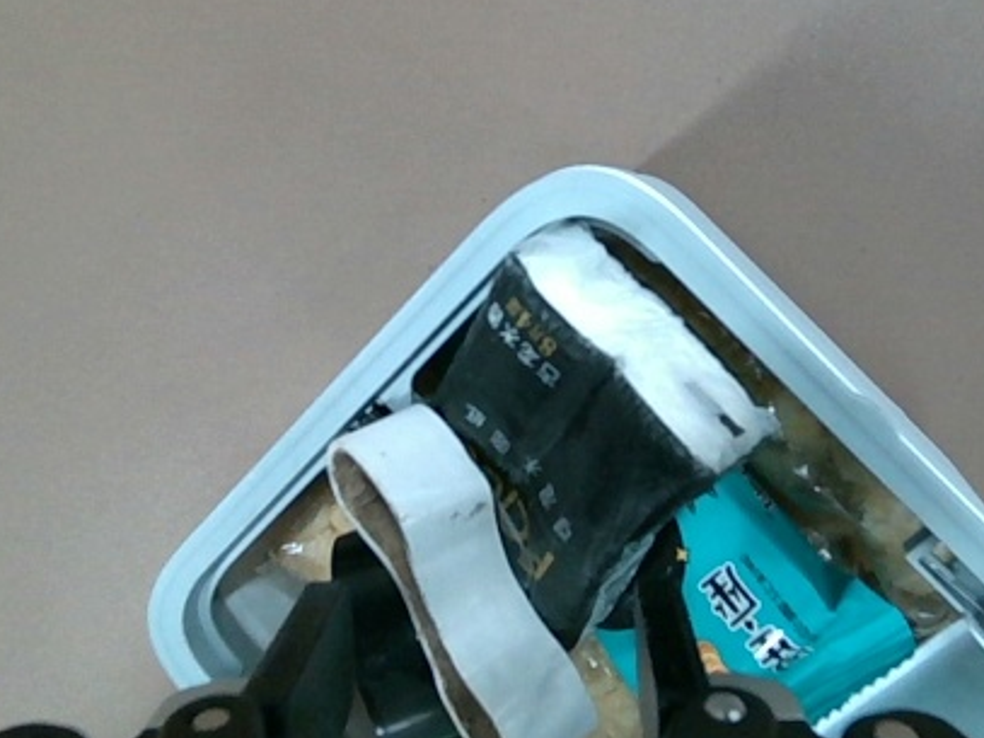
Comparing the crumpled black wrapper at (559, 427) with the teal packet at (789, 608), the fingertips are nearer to the crumpled black wrapper.
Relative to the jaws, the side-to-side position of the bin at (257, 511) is 5.3 centimetres to the left.
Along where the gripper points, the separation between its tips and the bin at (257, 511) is 4.0 centimetres.
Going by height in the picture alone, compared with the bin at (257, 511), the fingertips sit lower.
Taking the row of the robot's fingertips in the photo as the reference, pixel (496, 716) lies below it.
